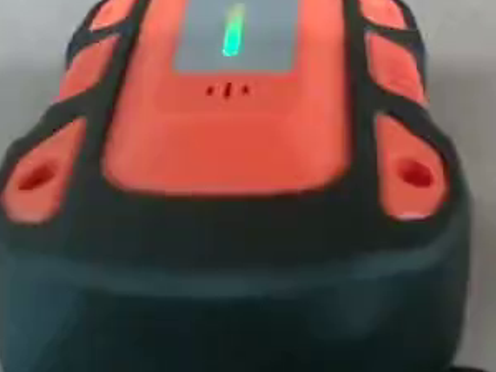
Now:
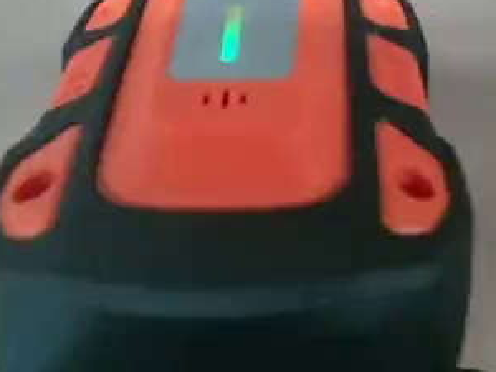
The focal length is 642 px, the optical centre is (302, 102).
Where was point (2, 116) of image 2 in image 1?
out of view
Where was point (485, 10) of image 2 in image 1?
out of view
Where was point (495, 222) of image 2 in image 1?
out of view
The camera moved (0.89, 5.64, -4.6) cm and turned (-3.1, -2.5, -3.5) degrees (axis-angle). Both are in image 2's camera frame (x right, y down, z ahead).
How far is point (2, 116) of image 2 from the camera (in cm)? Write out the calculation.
Same point in image 1: out of view, so can't triangulate
Estimated depth ≈ 24.0 cm
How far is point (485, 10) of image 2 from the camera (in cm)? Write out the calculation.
Same point in image 1: out of view, so can't triangulate
Estimated depth ≈ 23.2 cm
